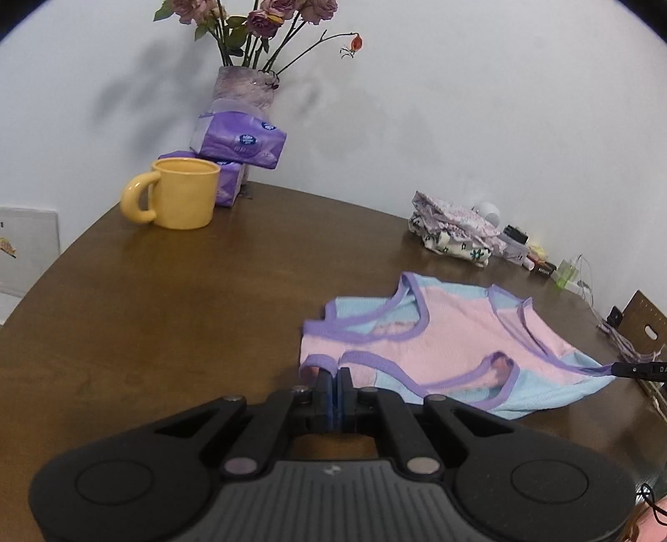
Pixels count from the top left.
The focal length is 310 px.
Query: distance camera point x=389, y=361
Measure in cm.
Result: About 25.3cm.
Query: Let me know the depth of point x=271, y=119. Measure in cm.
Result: 60.1cm or so.
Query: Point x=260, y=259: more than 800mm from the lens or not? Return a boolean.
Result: False
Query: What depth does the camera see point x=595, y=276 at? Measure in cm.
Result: 109.5cm or so.
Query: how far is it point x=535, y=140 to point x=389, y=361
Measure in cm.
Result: The distance is about 91.9cm.
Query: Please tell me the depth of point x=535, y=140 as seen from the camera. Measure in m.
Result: It's 0.713m away.
